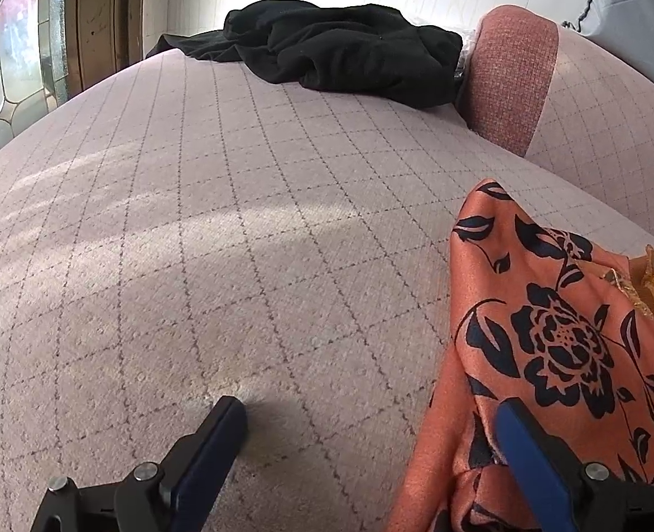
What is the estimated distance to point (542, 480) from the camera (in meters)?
0.06

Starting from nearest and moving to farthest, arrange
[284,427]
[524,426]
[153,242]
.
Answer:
[524,426] < [284,427] < [153,242]

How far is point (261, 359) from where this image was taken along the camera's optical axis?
130 millimetres

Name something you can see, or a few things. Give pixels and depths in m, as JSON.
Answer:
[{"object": "quilted pink sofa seat", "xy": [203, 259], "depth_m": 0.164}]

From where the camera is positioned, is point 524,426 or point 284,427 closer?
point 524,426

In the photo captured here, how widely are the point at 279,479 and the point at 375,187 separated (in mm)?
188

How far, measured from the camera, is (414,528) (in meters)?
0.08

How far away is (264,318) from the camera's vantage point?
144mm

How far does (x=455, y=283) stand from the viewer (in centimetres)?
15.5

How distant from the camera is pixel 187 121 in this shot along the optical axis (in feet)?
0.91

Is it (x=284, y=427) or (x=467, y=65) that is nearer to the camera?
(x=284, y=427)

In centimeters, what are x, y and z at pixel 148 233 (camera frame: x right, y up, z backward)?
(-10.0, 2.1, -17.3)

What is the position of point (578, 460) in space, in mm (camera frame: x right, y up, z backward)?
(64, -49, -59)

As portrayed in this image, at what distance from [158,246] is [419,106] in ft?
1.04

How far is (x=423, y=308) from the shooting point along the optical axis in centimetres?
16.0

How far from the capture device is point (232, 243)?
17.4cm

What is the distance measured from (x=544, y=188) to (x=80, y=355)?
0.40m

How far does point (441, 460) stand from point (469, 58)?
1.620 feet
